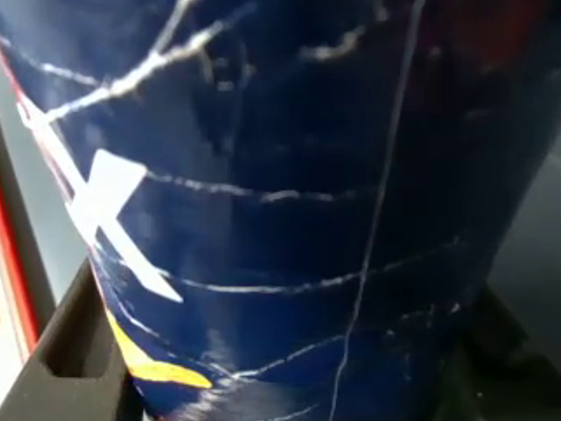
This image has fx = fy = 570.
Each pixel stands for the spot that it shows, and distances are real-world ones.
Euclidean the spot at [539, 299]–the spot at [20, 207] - 18 cm.
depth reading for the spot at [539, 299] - 19 cm.
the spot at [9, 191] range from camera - 21 cm.
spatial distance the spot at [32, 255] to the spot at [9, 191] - 3 cm.
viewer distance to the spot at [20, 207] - 21 cm.
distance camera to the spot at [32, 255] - 20 cm.
